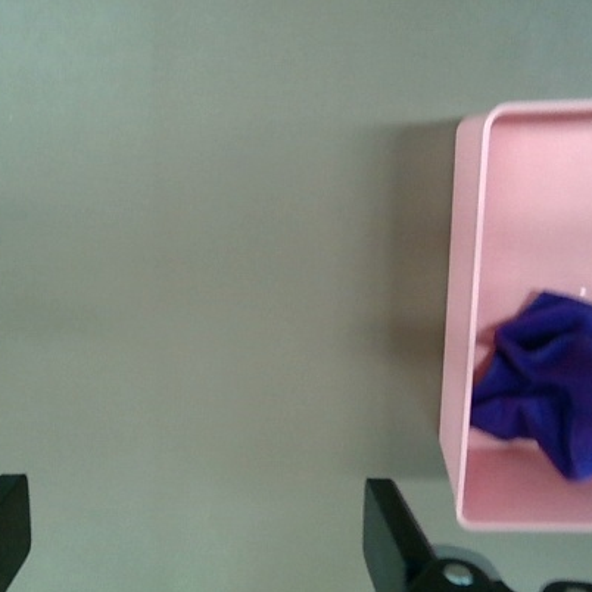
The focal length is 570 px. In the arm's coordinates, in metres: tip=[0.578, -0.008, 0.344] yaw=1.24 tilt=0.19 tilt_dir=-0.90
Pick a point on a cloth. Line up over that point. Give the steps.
Cloth: pixel (569, 385)
Where the gripper would land: (264, 244)
Error right in the picture ≈ 0.254 m
Error up in the picture ≈ -0.108 m
Picture right, in the arm's axes = (cos(yaw), sin(yaw)) = (cos(1.24), sin(1.24)) = (0.325, 0.946)
Picture up, in the arm's axes = (-sin(yaw), cos(yaw)) = (-0.946, 0.325)
Move = error right · picture right + error up · picture up = 0.254 · (0.325, 0.946) + (-0.108) · (-0.946, 0.325) = (0.185, 0.205) m
Target = tip + move = (0.578, -0.008) + (0.185, 0.205) = (0.763, 0.197) m
Length of the move = √(0.185² + 0.205²) = 0.276 m
Lined up to begin with (within 0.02 m)? 0.276 ≥ 0.02, so no
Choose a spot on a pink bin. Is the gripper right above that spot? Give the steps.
Pink bin: pixel (591, 177)
Where the gripper would land: (264, 244)
Error right in the picture ≈ 0.264 m
Error up in the picture ≈ 0.058 m
Picture right, in the arm's axes = (cos(yaw), sin(yaw)) = (cos(1.24), sin(1.24)) = (0.325, 0.946)
Picture up, in the arm's axes = (-sin(yaw), cos(yaw)) = (-0.946, 0.325)
Move = error right · picture right + error up · picture up = 0.264 · (0.325, 0.946) + 0.058 · (-0.946, 0.325) = (0.031, 0.269) m
Target = tip + move = (0.578, -0.008) + (0.031, 0.269) = (0.609, 0.261) m
Length of the move = √(0.031² + 0.269²) = 0.271 m
Lined up (within 0.02 m)? 0.271 ≥ 0.02, so no
